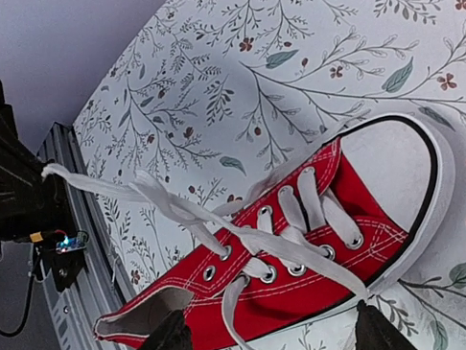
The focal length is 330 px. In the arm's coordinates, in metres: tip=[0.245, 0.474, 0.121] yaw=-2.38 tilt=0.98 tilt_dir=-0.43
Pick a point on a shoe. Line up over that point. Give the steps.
Shoe: pixel (356, 211)
Where the gripper would land: (349, 310)
Error right in the image ≈ 0.012 m
Error up in the image ≈ 0.052 m
Image right, in the arm's axes = (cos(yaw), sin(yaw)) = (cos(-2.38), sin(-2.38)) = (-0.724, -0.690)
Image up, in the arm's axes = (-sin(yaw), cos(yaw)) = (0.690, -0.724)
Move = error right · image right + error up · image up = 0.012 · (-0.724, -0.690) + 0.052 · (0.690, -0.724) = (0.027, -0.046) m
New position = tip + move = (0.245, 0.474) + (0.027, -0.046) = (0.272, 0.428) m
Distance to move = √(0.027² + (-0.046)²) = 0.053 m
Lined up already (within 0.02 m)? 0.053 ≥ 0.02, so no
